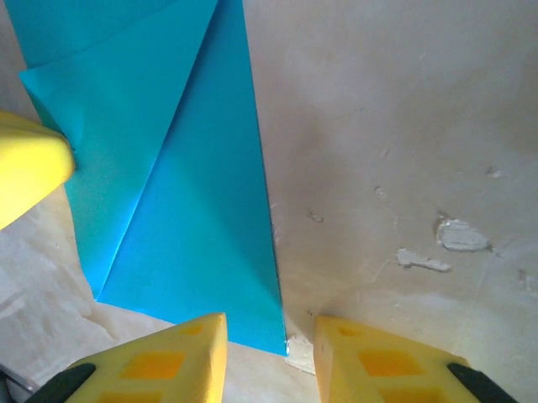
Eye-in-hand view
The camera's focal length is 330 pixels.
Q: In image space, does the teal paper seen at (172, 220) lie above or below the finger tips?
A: Above.
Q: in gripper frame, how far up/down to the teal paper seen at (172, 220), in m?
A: 0.021 meters up.
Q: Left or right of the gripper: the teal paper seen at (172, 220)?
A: Left.
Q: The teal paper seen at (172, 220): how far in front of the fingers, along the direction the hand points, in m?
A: 0.027 meters.
